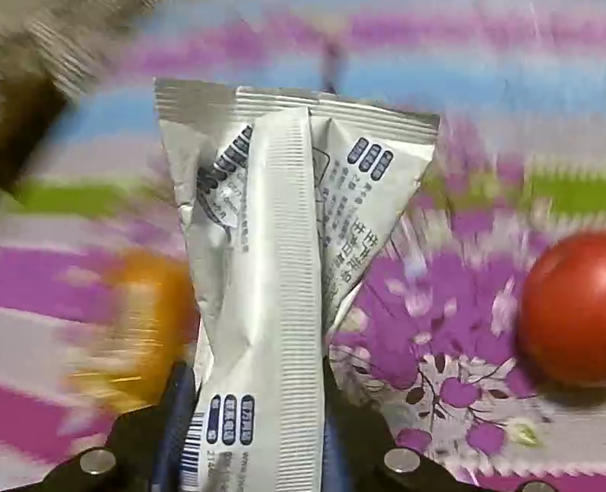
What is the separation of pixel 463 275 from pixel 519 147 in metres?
0.119

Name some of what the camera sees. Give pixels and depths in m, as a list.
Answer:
- orange wrapper (137, 336): 0.234 m
- striped tablecloth (593, 131): 0.297 m
- silver foil wrapper (281, 268): 0.103 m

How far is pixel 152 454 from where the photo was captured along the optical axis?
77 millimetres

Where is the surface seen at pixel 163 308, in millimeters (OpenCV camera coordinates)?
(-77, 35, 251)

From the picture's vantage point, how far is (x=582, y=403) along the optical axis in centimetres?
19.3

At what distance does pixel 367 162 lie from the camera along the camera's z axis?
12.2cm

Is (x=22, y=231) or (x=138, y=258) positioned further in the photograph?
(x=22, y=231)

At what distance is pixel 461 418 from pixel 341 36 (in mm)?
386

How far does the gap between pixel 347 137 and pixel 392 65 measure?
31.4 centimetres

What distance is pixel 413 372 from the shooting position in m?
0.227

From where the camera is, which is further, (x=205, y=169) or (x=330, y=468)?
(x=205, y=169)

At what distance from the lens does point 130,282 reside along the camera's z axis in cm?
25.4

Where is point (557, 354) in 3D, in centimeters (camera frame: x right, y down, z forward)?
(11.1, 4.6, 17.8)

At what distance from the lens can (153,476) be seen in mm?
71

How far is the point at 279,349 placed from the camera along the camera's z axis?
0.096 meters

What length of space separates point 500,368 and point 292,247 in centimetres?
16.4

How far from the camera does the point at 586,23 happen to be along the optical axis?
38.8 cm

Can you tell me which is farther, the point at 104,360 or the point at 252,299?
the point at 104,360
